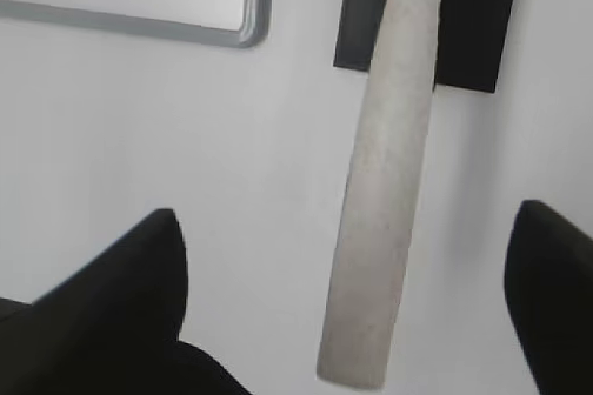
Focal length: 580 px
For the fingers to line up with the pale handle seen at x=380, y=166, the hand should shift 0.9 centimetres right.
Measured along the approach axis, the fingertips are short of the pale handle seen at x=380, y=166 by 2.8 centimetres.
